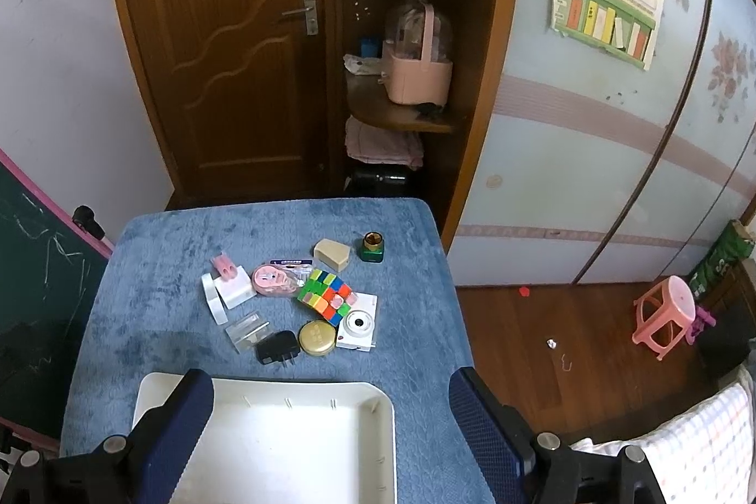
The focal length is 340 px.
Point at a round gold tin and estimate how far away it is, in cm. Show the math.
Pixel: (318, 338)
Edge pixels: (298, 338), (336, 338)
Size in pixels = 336 - 298 = 38 px
Real size ≈ 5.4 cm
Depth = focal length * real size / size in pixels = 340 * 5.4 / 38 = 48.3 cm
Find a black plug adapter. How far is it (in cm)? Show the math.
Pixel: (278, 347)
Edge pixels: (256, 354), (297, 342)
Size in pixels = sqrt((297 - 256)^2 + (354 - 342)^2) = 43 px
Real size ≈ 6.2 cm
Depth = focal length * real size / size in pixels = 340 * 6.2 / 43 = 49.0 cm
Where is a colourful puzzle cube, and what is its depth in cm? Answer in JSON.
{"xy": [326, 297], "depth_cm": 46.0}
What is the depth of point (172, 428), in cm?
8.1
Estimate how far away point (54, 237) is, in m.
0.578
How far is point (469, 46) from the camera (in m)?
0.626
